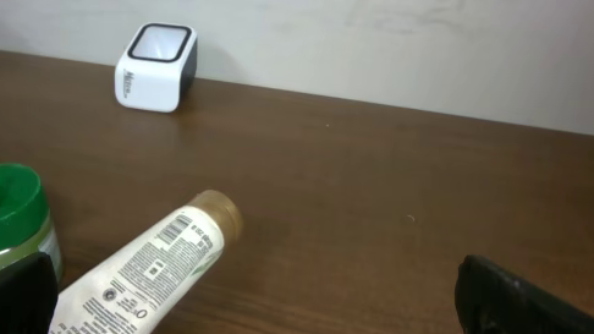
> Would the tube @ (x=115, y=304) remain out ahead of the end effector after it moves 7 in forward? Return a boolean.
False
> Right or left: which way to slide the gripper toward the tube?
Left
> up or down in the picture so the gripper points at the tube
Down
